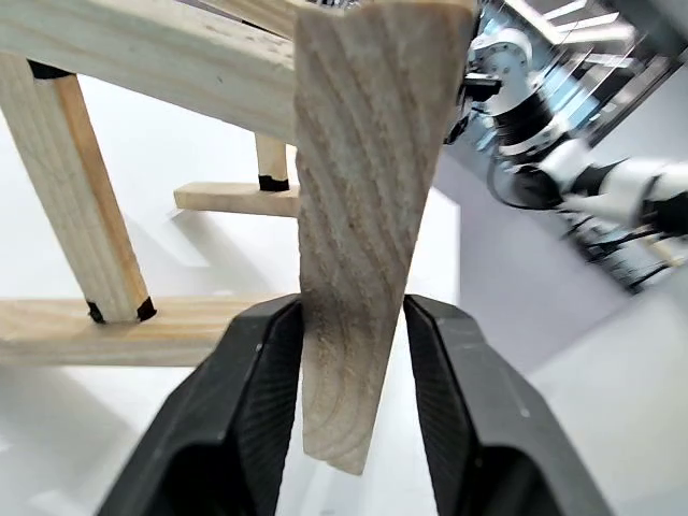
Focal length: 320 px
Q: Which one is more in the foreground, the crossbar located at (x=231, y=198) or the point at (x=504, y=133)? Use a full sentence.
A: In the depth comparison of the crossbar located at (x=231, y=198) and the point at (x=504, y=133), the closer one is the crossbar located at (x=231, y=198).
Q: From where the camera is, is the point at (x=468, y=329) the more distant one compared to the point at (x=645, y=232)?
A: No
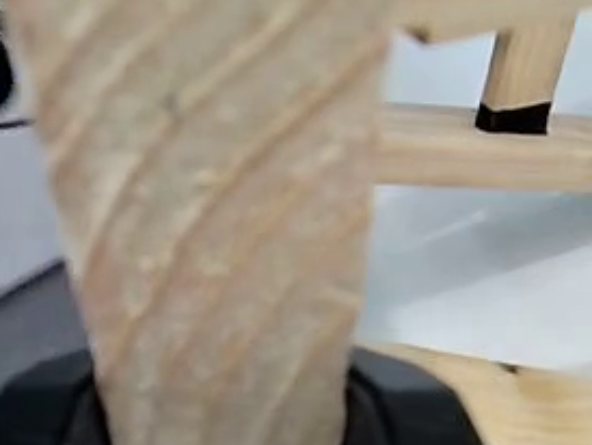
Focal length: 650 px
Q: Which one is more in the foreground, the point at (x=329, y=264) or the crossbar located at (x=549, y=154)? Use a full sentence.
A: In the depth comparison of the point at (x=329, y=264) and the crossbar located at (x=549, y=154), the closer one is the point at (x=329, y=264).
